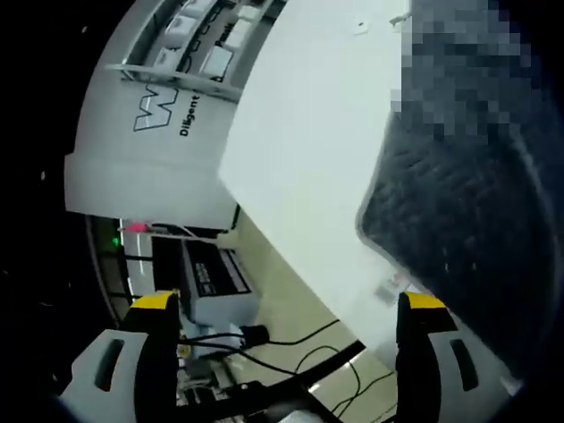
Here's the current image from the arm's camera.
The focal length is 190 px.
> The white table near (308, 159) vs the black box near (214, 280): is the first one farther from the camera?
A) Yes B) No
B)
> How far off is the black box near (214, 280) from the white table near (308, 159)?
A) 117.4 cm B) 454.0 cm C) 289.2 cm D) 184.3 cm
D)
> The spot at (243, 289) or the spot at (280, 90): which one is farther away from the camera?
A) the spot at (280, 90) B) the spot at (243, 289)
B)
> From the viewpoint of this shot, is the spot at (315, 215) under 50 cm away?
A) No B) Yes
B)
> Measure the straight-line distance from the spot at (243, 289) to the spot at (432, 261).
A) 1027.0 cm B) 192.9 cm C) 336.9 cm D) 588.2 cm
B)
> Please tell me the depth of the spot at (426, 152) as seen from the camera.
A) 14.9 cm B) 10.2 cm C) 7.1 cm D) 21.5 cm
A)
